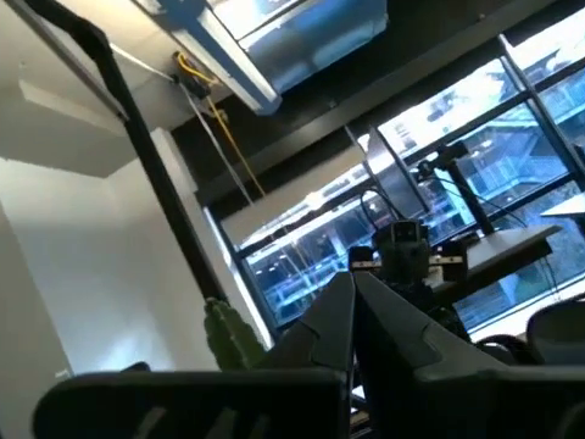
* **the surface at column 104, row 315 depth value:** 9.4 ft
* **viewer distance to the surface at column 105, row 211:** 11.1 ft
* **depth to the surface at column 250, row 249:** 12.0 ft
* **the surface at column 38, row 139 z distance from camera:** 9.5 ft
* **camera range to the surface at column 261, row 139:** 11.0 ft
* **3D distance between the surface at column 104, row 315 and the surface at column 105, row 211:** 3.1 ft
* **viewer distance to the surface at column 124, row 301:** 10.1 ft
